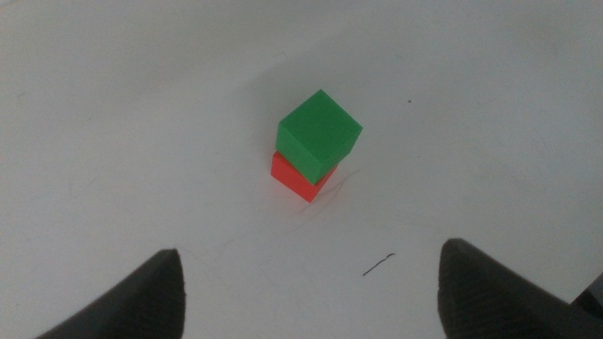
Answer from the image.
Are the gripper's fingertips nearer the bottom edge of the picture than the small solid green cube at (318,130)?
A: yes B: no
A
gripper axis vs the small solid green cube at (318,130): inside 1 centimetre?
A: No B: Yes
A
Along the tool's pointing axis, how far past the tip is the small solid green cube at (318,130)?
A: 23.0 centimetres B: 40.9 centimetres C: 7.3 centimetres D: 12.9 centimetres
A
